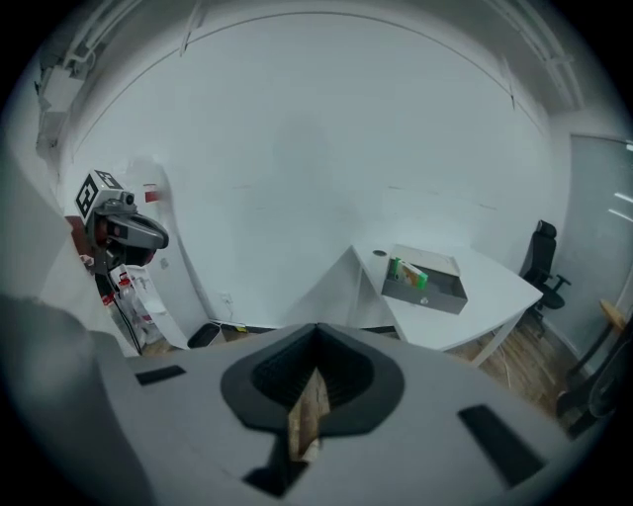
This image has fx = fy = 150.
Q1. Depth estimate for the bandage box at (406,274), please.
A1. ~389 millimetres.

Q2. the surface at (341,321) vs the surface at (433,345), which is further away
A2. The surface at (341,321).

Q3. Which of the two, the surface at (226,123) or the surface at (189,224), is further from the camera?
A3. The surface at (189,224).

